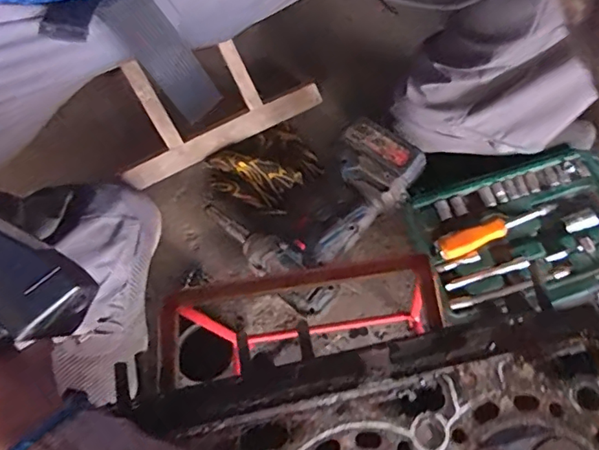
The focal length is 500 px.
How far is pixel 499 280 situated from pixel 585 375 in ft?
1.079

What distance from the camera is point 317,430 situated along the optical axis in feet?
0.788

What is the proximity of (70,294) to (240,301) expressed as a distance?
0.409m

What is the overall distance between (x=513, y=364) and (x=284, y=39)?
659mm

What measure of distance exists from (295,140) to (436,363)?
1.603ft

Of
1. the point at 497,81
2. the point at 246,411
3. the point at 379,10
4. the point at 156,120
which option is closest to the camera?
the point at 246,411

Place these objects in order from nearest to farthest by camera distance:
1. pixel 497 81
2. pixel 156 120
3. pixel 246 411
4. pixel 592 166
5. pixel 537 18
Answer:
1. pixel 246 411
2. pixel 537 18
3. pixel 497 81
4. pixel 592 166
5. pixel 156 120

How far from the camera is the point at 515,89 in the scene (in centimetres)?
44.9

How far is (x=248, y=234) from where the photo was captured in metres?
0.627

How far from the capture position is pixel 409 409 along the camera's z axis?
0.236 metres

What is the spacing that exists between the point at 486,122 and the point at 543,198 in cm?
12.3

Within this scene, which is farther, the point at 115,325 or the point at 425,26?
the point at 425,26

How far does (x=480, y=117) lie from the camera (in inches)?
20.58

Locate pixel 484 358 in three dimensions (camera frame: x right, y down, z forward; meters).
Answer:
(0.089, 0.064, 0.238)

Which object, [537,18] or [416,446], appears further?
[537,18]

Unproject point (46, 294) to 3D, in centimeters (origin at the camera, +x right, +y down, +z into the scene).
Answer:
(-10.1, 2.7, 22.0)

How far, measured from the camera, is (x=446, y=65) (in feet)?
1.570

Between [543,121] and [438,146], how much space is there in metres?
0.139

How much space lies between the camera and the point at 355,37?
74.3cm

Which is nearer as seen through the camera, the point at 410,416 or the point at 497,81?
the point at 410,416

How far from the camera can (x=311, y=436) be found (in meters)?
0.239

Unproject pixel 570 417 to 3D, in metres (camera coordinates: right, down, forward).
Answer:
(0.123, 0.087, 0.222)

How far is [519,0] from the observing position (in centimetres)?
36.8
